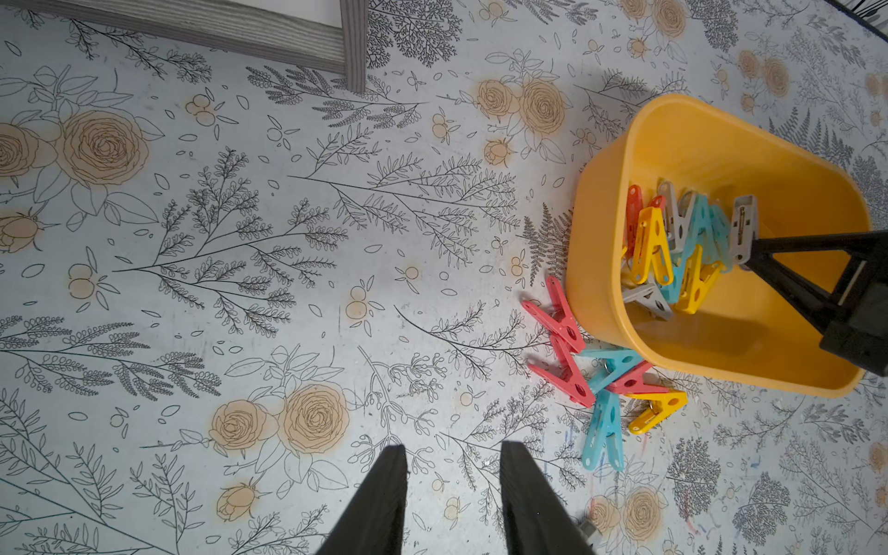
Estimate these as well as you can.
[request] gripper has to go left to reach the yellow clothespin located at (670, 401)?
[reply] nope
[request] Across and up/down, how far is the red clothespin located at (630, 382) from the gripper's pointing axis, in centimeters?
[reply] 14.4 centimeters right, 9.1 centimeters down
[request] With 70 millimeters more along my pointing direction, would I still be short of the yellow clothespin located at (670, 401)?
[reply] yep
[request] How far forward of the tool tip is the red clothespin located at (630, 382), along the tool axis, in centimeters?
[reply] ~12.0 centimeters
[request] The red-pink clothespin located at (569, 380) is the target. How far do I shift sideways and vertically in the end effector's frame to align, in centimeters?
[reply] 8.8 centimeters right, 7.5 centimeters down
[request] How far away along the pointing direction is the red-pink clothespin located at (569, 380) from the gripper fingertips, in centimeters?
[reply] ~10.7 centimeters
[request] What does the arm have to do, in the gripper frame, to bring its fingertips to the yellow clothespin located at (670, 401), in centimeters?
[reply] 18.0 centimeters right, 10.8 centimeters down, 11.9 centimeters forward
